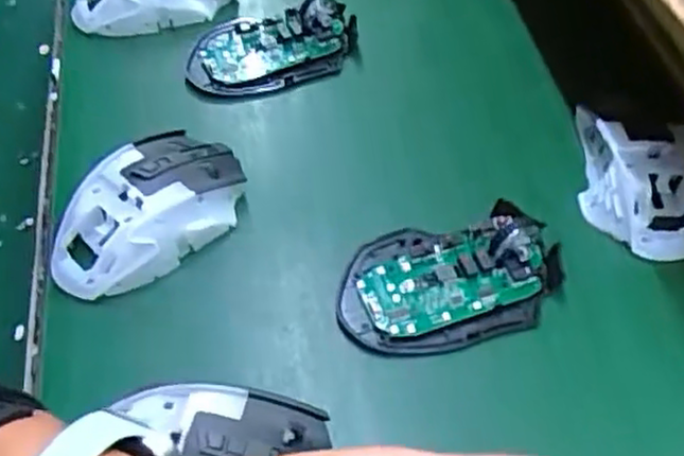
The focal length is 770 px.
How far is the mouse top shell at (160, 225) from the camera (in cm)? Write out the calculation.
Edges: (51, 277), (233, 151)
Physical span ≈ 12.0 cm
Span in the image = √((233 - 51)² + (277 - 151)²) = 221 px
Depth = focal length · physical span / span in the image = 770 · 12.0 / 221 = 41.8 cm
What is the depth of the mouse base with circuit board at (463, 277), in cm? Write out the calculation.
Edges: (335, 316), (560, 248)
Physical span ≈ 11.9 cm
Span in the image = √((560 - 335)² + (316 - 248)²) = 235 px
Depth = focal length · physical span / span in the image = 770 · 11.9 / 235 = 39.0 cm
